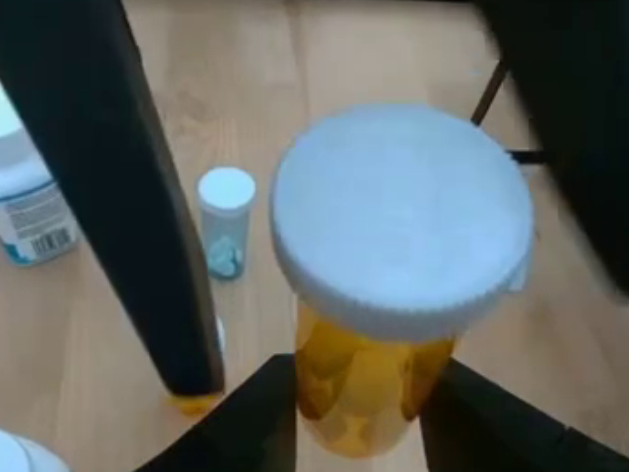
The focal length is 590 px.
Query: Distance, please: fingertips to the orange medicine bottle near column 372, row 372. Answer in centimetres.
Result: Around 3.1 cm, I'd say.
